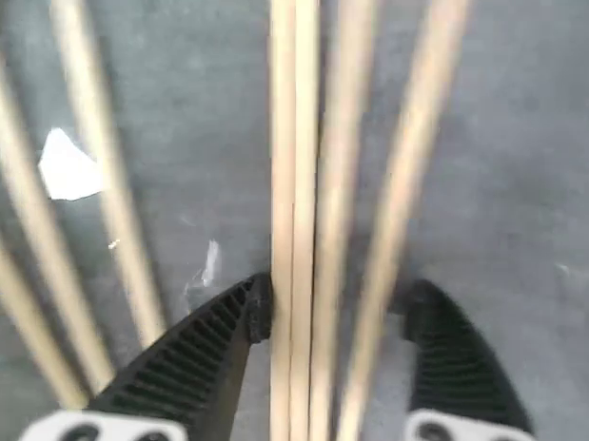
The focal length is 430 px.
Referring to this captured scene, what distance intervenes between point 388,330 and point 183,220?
0.06 m

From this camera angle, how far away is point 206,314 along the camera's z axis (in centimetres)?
10.3

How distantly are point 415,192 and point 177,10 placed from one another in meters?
0.07

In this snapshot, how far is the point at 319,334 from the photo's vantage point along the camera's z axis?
119mm

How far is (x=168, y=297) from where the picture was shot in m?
0.12

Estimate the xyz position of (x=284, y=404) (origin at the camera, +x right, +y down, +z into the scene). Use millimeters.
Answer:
(-3, 54, 126)

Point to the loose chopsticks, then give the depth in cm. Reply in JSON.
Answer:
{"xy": [288, 182], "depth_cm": 10.8}

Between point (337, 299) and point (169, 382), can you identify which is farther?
point (337, 299)

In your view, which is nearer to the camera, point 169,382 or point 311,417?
point 169,382

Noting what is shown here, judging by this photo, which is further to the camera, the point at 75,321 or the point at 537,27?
the point at 75,321

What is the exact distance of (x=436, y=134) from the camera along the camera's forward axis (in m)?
0.10

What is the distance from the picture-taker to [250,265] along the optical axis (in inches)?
4.52

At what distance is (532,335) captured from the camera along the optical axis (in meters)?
0.12

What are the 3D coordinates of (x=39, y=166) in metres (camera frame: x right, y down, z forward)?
(-0.064, -0.014, 0.110)

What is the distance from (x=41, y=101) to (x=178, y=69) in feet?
0.11

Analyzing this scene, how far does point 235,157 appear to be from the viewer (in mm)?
107

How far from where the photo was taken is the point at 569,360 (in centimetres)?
11.7

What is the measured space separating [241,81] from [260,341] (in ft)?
0.21
